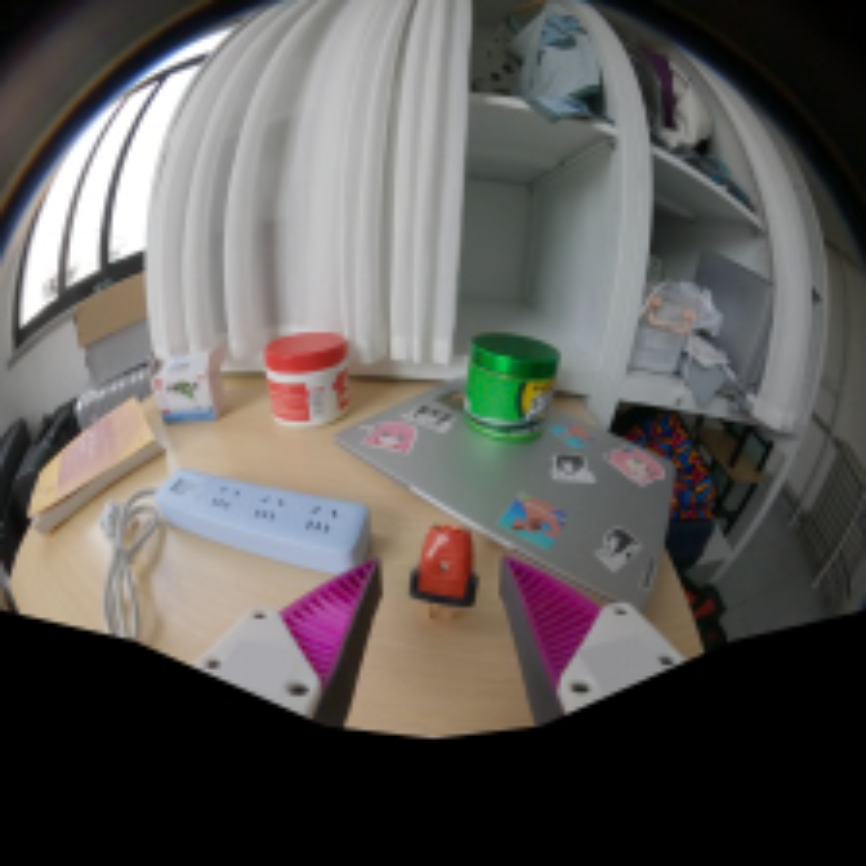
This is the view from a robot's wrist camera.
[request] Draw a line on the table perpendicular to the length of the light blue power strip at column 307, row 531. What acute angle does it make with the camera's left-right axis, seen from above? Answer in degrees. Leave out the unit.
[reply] 86
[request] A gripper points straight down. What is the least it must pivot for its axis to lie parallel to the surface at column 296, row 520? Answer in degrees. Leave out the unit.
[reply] 88
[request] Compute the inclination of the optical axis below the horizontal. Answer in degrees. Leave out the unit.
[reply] 32
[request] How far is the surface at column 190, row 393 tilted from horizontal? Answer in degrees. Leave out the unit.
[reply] 83
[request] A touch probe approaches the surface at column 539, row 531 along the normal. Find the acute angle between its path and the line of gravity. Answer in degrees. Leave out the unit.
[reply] 1
